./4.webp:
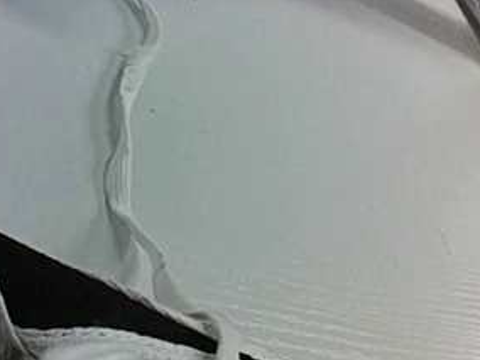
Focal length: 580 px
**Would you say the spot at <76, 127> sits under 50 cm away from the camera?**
yes

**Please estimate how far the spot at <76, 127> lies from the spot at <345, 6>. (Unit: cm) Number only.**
27.6

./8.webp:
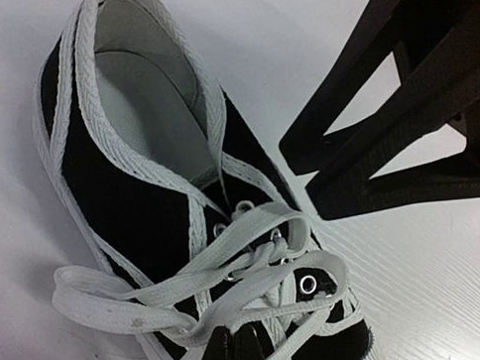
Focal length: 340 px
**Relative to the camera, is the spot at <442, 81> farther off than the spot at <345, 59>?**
no

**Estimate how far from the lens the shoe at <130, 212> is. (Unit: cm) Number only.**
10.7

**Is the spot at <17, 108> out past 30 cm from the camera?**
no

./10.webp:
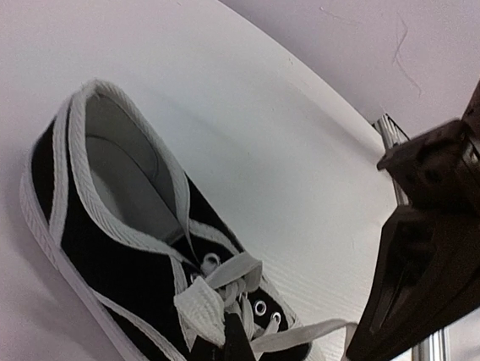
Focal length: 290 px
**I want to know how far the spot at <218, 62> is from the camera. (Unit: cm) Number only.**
36.0

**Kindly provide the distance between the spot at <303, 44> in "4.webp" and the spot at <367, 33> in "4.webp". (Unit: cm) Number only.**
8.2

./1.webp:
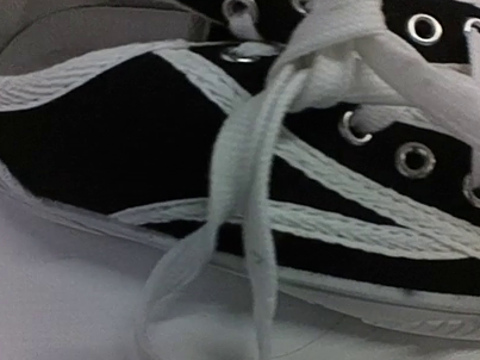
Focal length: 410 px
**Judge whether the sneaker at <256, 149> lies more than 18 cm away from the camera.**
no

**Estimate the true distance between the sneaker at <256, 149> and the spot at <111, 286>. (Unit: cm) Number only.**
8.6

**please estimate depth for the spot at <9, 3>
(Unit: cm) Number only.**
11.0

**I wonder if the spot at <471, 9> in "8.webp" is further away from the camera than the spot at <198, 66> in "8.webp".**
no

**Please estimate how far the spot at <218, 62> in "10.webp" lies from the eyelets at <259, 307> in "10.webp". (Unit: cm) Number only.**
31.2

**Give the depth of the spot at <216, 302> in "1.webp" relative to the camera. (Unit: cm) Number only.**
12.2

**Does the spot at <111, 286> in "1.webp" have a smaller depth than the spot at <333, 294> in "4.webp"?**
yes

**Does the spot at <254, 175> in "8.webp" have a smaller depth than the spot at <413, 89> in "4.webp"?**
yes

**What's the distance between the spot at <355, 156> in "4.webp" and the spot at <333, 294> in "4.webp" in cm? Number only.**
9.4

